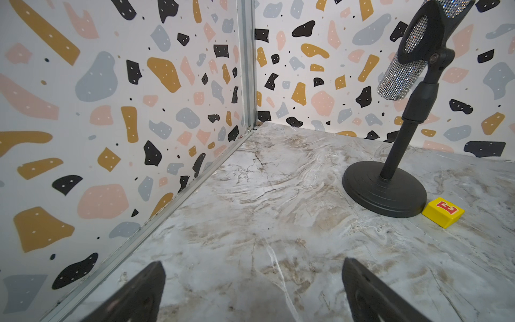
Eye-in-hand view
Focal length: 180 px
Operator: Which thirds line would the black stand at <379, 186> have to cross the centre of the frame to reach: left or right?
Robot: left
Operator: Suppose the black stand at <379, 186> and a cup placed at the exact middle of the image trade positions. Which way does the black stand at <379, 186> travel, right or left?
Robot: left
